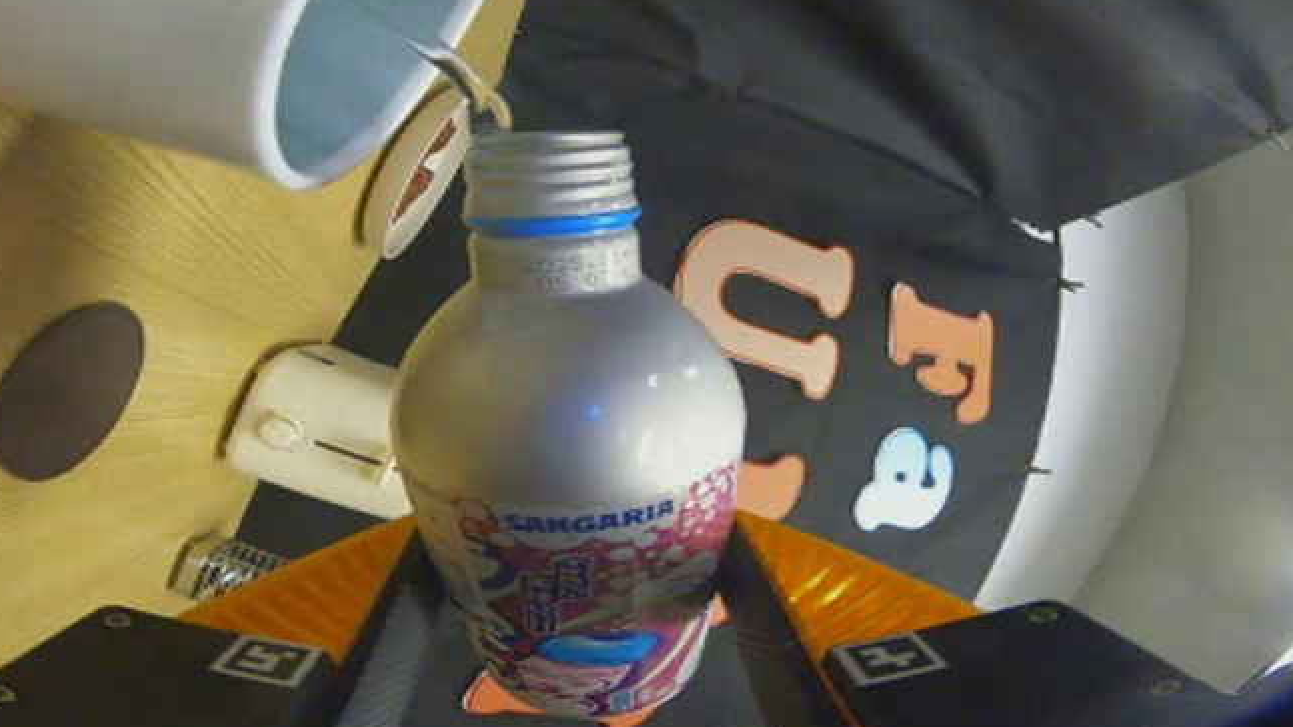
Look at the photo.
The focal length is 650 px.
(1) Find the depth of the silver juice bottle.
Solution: 97 millimeters
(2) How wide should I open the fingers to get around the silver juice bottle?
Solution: 61 millimeters
